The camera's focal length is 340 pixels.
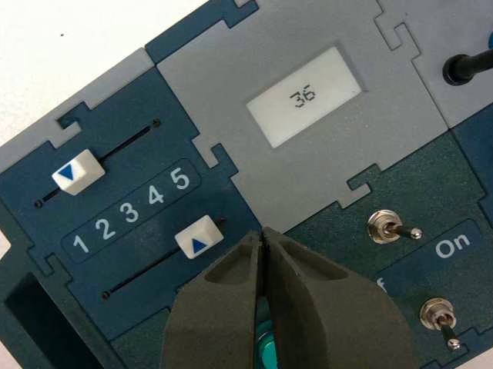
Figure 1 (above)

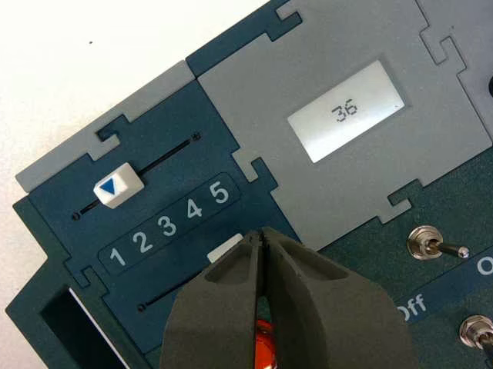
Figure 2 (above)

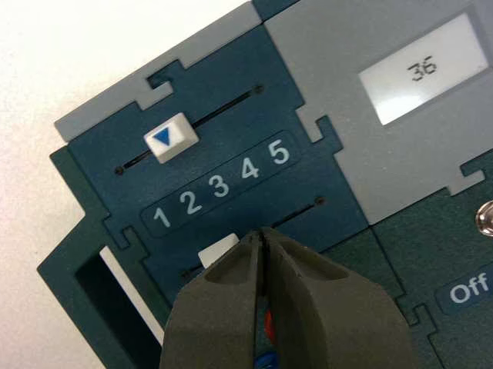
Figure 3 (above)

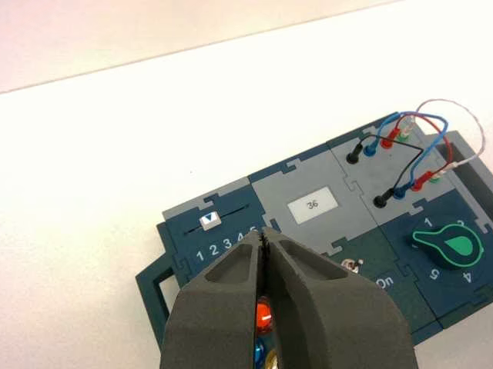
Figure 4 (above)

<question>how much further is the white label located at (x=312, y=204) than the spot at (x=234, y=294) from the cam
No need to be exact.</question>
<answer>The white label located at (x=312, y=204) sits 11 inches further back.</answer>
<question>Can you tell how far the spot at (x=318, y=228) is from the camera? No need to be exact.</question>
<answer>It's roughly 14 inches from the lens.</answer>
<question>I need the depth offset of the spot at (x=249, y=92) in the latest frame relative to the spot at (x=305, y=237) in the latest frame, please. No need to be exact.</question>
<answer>About 7 inches further away.</answer>
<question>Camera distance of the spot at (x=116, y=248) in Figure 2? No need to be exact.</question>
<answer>It's roughly 6 inches from the lens.</answer>
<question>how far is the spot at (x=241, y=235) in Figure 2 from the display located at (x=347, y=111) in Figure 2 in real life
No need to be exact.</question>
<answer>Looks like 3 inches.</answer>
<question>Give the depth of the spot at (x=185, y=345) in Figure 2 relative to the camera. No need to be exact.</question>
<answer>It's 3 inches away.</answer>
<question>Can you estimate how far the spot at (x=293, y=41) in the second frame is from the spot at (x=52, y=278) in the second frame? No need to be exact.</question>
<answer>Around 6 inches, point to point.</answer>
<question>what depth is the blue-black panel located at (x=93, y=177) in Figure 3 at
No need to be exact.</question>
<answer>6 inches, roughly.</answer>
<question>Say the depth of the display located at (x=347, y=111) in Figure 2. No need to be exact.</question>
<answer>Depth: 6 inches.</answer>
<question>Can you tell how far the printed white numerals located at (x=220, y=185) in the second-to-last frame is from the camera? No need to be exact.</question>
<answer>The camera is 6 inches from the printed white numerals located at (x=220, y=185) in the second-to-last frame.</answer>
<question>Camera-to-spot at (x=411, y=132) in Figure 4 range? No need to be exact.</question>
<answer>Estimated at 15 inches.</answer>
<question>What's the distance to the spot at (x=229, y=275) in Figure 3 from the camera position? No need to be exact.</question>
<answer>Depth: 4 inches.</answer>
